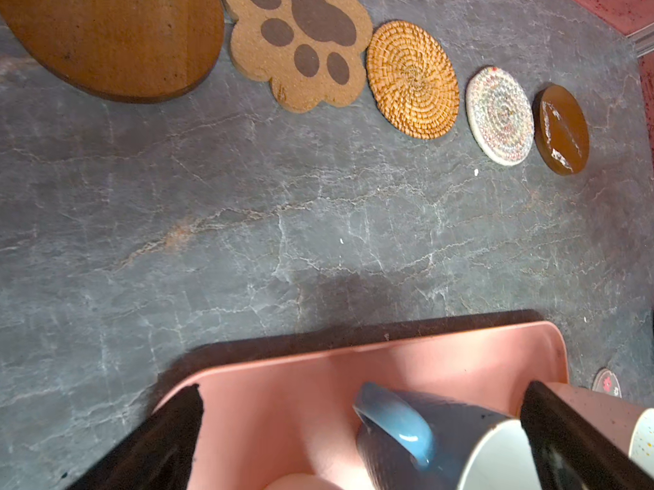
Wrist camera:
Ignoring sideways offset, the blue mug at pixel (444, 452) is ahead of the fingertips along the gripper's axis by 3 centimeters.
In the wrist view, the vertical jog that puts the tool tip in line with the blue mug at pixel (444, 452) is 8 centimeters down.
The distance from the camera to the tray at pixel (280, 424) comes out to 21 centimeters.
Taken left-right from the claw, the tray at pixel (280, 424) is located 5 centimeters to the left.
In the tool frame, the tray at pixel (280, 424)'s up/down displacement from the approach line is 12 centimeters down.
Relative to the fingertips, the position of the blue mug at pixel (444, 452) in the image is lower.
